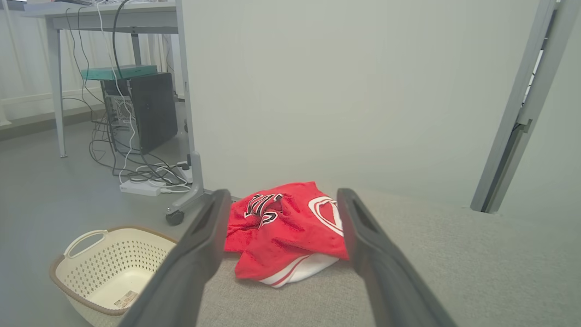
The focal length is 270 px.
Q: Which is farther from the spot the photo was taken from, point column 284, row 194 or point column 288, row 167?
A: Of point column 284, row 194 and point column 288, row 167, the more distant from the viewpoint is point column 288, row 167.
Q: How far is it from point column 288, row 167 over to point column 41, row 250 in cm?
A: The distance separating point column 288, row 167 and point column 41, row 250 is roughly 89.2 centimeters.
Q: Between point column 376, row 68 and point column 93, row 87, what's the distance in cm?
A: Point column 376, row 68 and point column 93, row 87 sit about 240.8 centimeters from each other.
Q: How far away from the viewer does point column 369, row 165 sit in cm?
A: The estimated depth of point column 369, row 165 from the camera is 82.0 centimeters.
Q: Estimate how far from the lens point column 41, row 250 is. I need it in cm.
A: Looking through the camera, point column 41, row 250 is about 86.3 centimeters away.
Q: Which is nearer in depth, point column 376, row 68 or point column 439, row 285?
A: In the depth comparison of point column 376, row 68 and point column 439, row 285, the closer one is point column 439, row 285.
